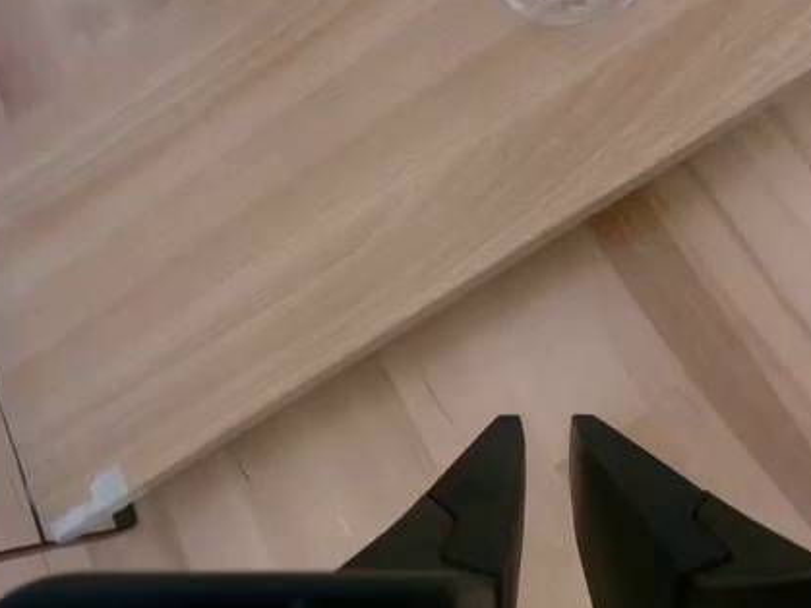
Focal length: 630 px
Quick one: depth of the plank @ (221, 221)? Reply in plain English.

27.3cm or so.

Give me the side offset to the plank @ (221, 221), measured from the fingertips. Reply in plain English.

Something like 13.1cm left.

